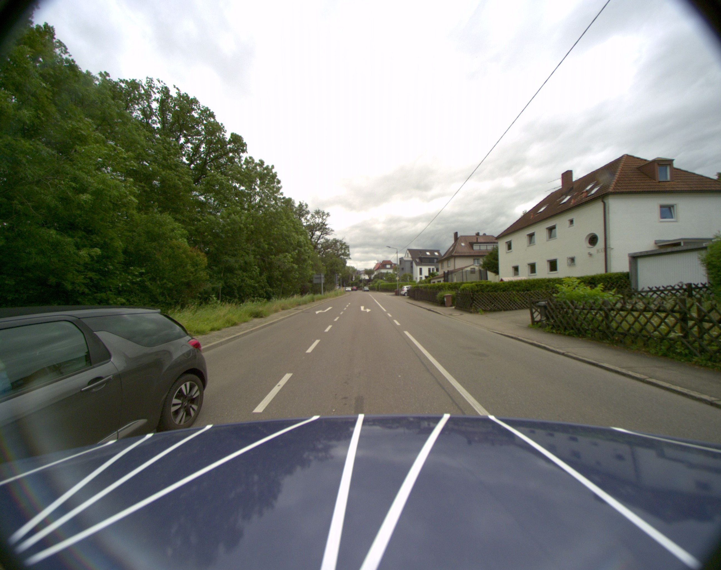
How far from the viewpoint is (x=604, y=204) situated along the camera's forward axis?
1673 centimetres

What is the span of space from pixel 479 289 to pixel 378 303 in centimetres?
1188

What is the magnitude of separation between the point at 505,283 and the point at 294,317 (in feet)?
39.8

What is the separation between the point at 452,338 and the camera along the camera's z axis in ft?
26.7

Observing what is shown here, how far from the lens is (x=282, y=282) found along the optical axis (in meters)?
31.7

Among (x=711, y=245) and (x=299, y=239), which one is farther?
(x=299, y=239)

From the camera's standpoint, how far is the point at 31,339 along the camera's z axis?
180cm

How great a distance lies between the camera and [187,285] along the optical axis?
46.6ft

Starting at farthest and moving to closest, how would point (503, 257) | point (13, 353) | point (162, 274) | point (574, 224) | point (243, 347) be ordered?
point (503, 257) → point (574, 224) → point (162, 274) → point (243, 347) → point (13, 353)

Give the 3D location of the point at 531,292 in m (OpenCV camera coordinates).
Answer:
(9.27, 0.24, 13.81)

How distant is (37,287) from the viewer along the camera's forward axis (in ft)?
28.7

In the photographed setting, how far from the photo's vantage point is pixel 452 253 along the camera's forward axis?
45.8 metres

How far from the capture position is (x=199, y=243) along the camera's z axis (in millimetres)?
21133

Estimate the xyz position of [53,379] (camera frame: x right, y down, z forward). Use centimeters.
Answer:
(-255, 76, 210)

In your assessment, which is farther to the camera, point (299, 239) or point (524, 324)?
point (299, 239)

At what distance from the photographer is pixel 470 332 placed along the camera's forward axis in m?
9.35

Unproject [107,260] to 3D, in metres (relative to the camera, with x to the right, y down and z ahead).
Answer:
(-10.59, -1.15, 10.52)

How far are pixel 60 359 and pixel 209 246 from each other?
2230 centimetres

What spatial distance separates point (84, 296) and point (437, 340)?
14637 millimetres

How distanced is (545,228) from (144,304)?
29.1 meters

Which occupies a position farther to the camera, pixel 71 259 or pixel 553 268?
pixel 553 268

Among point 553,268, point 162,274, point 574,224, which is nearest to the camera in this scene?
point 162,274

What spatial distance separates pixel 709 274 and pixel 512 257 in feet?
68.2
